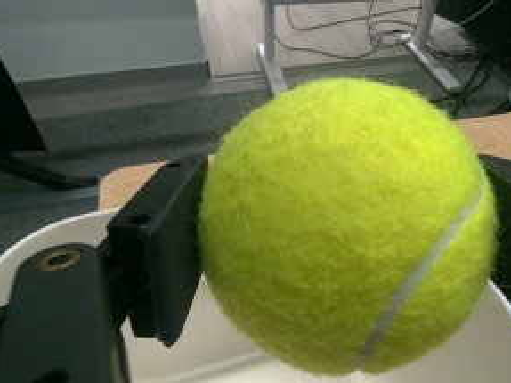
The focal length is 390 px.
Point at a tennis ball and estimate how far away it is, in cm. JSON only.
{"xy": [348, 211], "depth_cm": 5.5}
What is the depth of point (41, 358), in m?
0.052
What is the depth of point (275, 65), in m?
1.702
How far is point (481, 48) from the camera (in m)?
1.941
